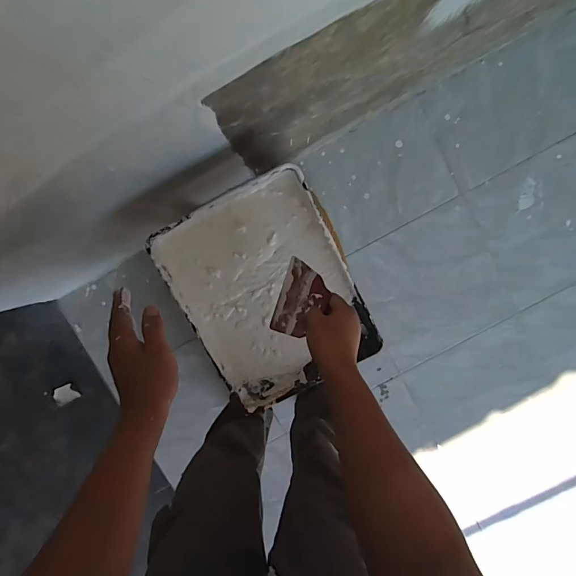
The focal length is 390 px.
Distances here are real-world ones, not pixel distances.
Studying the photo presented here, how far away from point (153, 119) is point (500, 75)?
1.045 m

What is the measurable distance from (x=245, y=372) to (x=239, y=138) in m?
0.400

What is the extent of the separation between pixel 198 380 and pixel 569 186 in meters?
1.232

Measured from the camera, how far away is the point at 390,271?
1.156 metres

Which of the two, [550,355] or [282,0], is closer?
[282,0]

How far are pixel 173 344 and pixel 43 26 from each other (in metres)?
1.004

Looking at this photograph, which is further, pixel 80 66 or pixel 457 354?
pixel 457 354

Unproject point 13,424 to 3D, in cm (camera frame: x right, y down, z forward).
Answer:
(-89.7, 44.6, 128.6)

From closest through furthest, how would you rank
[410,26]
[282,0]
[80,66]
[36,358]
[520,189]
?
1. [80,66]
2. [282,0]
3. [410,26]
4. [520,189]
5. [36,358]

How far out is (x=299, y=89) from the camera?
568 millimetres

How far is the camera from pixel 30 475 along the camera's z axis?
1324 mm

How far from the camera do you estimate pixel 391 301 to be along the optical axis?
1170mm

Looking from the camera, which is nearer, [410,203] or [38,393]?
[410,203]

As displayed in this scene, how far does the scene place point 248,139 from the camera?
674 millimetres

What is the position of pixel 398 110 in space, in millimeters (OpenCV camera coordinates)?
(306, -493, 1090)

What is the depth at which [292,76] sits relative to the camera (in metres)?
0.500

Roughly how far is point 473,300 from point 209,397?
2.751ft

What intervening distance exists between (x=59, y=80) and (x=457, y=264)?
1.060 meters

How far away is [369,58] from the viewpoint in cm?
58.8

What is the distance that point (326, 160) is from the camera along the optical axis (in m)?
1.113

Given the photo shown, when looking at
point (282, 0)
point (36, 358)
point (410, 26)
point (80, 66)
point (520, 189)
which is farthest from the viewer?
point (36, 358)

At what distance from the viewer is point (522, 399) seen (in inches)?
46.92

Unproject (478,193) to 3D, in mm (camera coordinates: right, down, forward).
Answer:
(544, -272, 1124)
